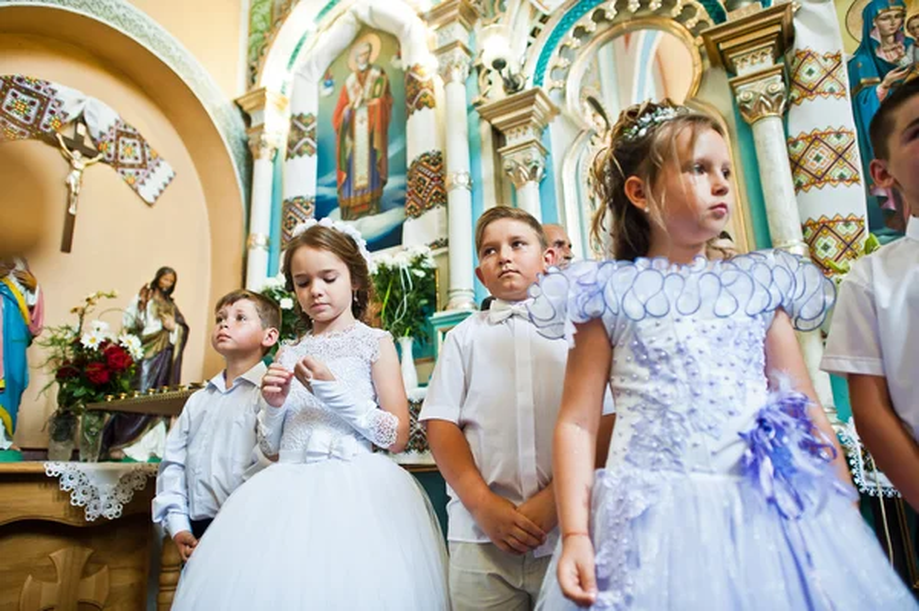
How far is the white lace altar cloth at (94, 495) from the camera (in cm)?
222.5
